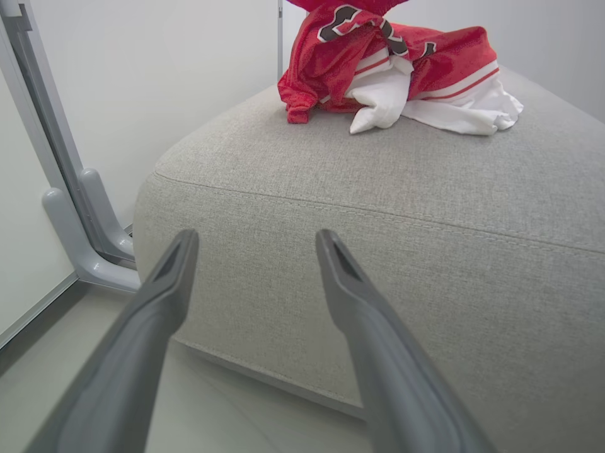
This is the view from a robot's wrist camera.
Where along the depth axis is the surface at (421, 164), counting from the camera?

Roughly 27.4 cm.

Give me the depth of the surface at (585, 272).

Roughly 22.0 cm from the viewpoint.

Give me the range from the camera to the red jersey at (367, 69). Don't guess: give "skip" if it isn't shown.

Maybe 31.4 cm.

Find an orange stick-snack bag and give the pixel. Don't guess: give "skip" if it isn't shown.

skip

